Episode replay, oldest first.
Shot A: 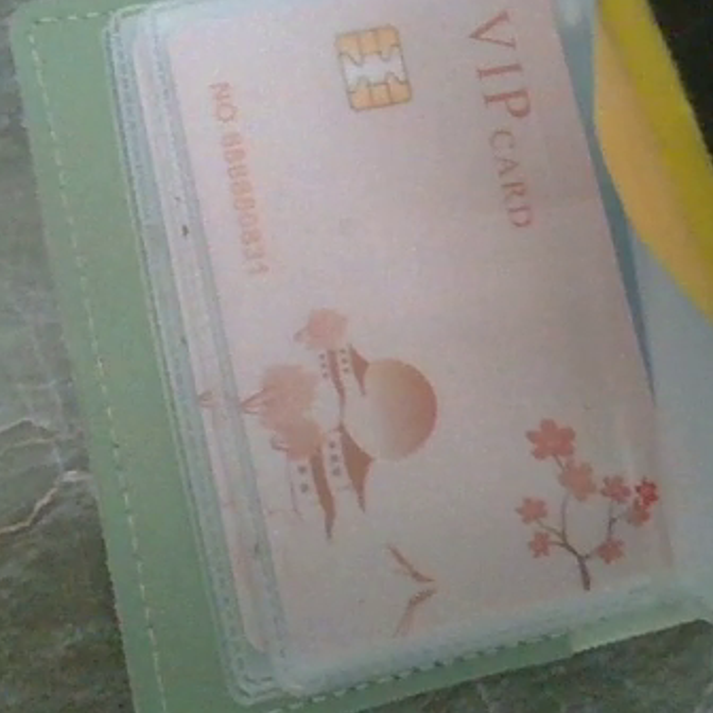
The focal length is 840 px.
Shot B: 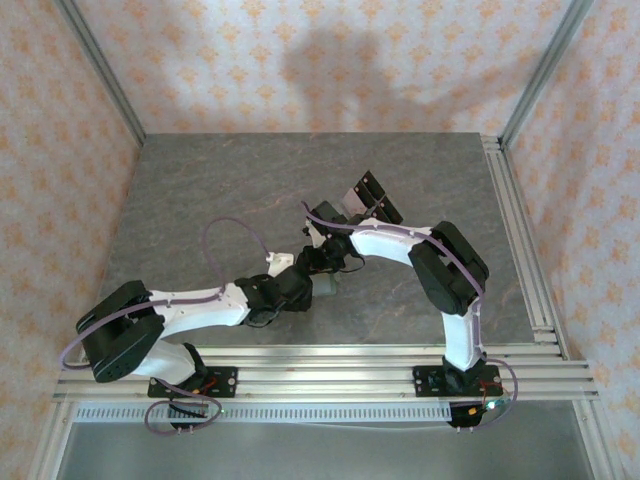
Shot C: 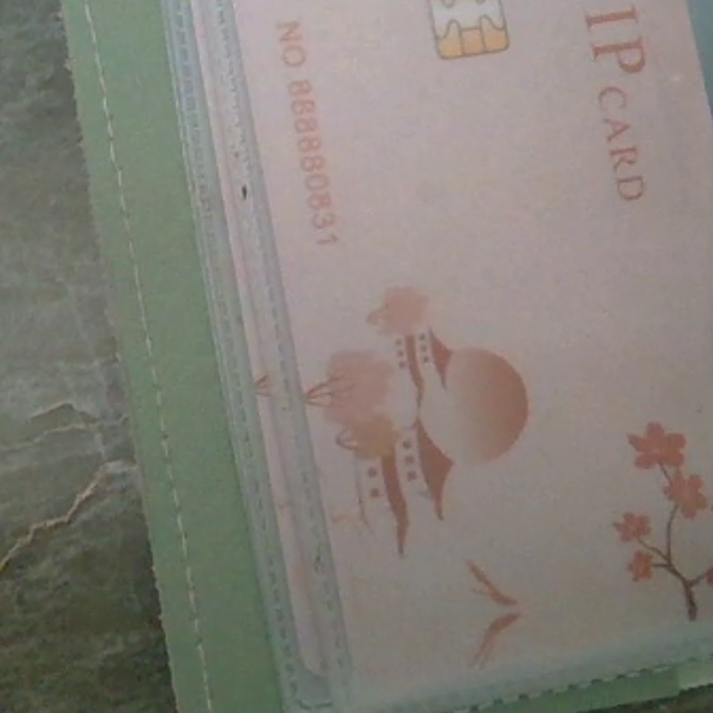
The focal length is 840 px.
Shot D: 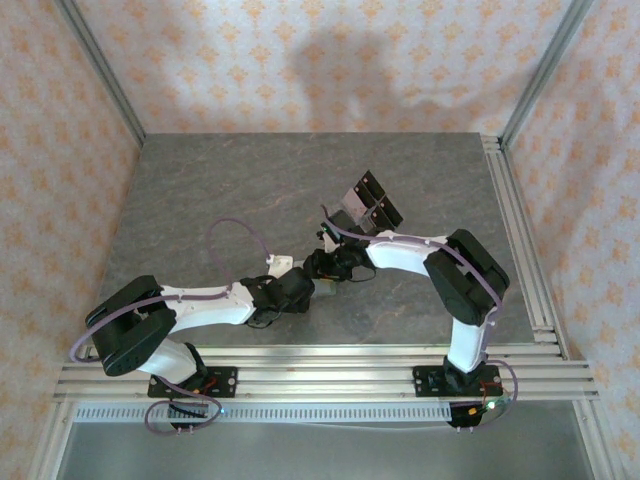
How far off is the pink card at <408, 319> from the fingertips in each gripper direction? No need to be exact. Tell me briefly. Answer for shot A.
0 inches right, 1 inch up and 1 inch forward.
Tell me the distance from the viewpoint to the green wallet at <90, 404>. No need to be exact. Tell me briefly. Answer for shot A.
Around 5 inches.
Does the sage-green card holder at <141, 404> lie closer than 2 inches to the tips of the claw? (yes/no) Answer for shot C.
Yes
